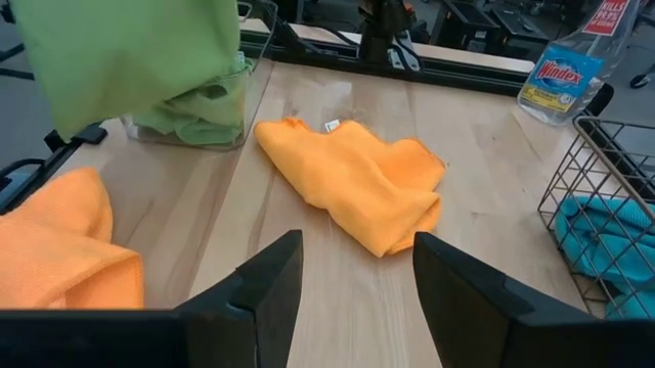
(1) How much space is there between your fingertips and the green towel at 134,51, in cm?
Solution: approximately 26.3 cm
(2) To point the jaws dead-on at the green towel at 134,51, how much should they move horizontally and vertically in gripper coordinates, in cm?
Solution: left: 16.8 cm and up: 6.4 cm
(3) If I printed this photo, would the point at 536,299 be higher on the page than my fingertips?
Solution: no
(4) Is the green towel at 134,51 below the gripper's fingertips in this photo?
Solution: no
